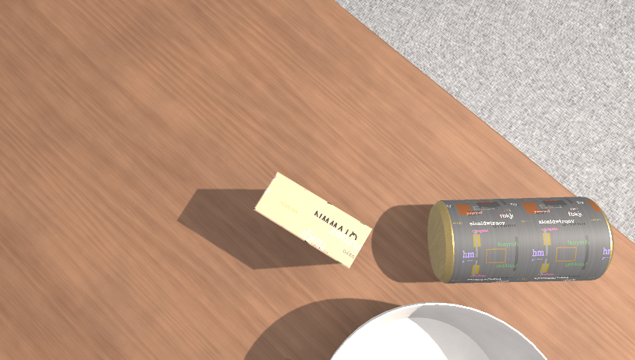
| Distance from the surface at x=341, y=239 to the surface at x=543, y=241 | 15.0 cm |
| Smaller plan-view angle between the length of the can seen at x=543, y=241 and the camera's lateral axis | 1 deg |
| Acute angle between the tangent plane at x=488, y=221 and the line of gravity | 66 deg |
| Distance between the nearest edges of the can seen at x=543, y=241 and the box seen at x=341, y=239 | 5.7 cm |
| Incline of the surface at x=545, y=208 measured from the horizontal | 44 deg |
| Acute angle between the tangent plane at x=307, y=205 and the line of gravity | 90 deg |
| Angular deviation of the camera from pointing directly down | 9 deg |
